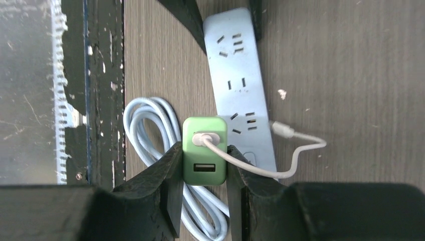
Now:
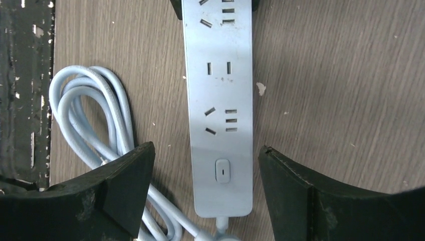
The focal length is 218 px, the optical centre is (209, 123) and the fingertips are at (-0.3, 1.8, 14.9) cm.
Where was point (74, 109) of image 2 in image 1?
[140, 130]
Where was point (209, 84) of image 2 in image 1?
[231, 96]
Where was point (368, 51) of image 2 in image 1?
[365, 46]
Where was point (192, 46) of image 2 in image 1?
[215, 72]
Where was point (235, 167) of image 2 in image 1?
[260, 158]
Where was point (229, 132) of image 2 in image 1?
[251, 131]
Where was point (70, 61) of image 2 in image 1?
[136, 97]
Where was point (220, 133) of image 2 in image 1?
[244, 132]
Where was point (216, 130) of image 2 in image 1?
[240, 130]
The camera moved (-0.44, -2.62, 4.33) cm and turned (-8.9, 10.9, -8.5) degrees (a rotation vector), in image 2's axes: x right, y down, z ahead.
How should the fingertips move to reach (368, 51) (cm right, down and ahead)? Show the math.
Same point in image 1: (365, 46)
Lens distortion: small
Without the rotation = (365, 46) rotated by (8.9, -10.9, 8.5) degrees = (327, 37)
Shift in x = 327 - 368 = -41 px
Pixels from centre = 327 - 209 = 118 px
Depth = (focal length × move right - pixels from centre × move ahead) / shift = (218 × (-0.44) - 118 × 4.33) / (-41) = (-95.92 - 510.94) / (-41) = -606.86 / (-41) = 14.8 cm
Right of the camera = (x - centre x) × depth / focal length = (368 - 209) × 14.8 / 218 = 10.8 cm
Down from the camera = (y - centre y) × depth / focal length = (51 - 123) × 14.8 / 218 = -4.9 cm
Offset = (right, down, depth) - fingertips = (10.8, -4.9, 14.8) - (-0.3, 1.8, 14.9) = (11.1, -6.7, -0.1) cm
Would the fingertips close on that exact spot? no
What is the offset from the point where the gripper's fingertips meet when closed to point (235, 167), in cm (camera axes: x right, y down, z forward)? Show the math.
Same point in image 1: (260, 158)
Lens distortion: small
Without the rotation = (260, 158) rotated by (8.9, -10.9, 8.5) degrees = (214, 127)
Shift in y = 127 - 167 = -40 px
Pixels from centre = 127 - 123 = 4 px
Depth = (focal length × move down - pixels from centre × move ahead) / shift = (218 × (-2.62) - 4 × 4.33) / (-40) = (-571.16 - 17.32) / (-40) = -588.48 / (-40) = 14.7 cm
Right of the camera = (x - centre x) × depth / focal length = (235 - 209) × 14.7 / 218 = 1.8 cm
Down from the camera = (y - centre y) × depth / focal length = (167 - 123) × 14.7 / 218 = 3.0 cm
Offset = (right, down, depth) - fingertips = (1.8, 3.0, 14.7) - (-0.3, 1.8, 14.9) = (2.1, 1.2, -0.2) cm
Would the fingertips close on that exact spot? maybe
